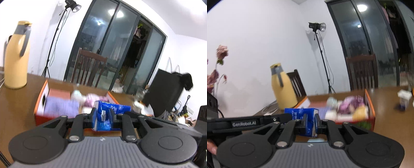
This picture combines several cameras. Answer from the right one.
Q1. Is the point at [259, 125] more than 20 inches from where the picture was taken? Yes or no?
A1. No.

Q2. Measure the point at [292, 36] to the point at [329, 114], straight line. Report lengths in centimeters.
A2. About 142.0 centimeters.

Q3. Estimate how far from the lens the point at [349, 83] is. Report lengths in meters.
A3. About 1.872 meters.

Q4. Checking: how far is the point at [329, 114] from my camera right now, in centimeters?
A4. About 33.2 centimeters.

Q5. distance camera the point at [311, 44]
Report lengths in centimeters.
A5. About 182.9 centimeters.

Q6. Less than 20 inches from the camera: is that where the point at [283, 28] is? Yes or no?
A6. No.

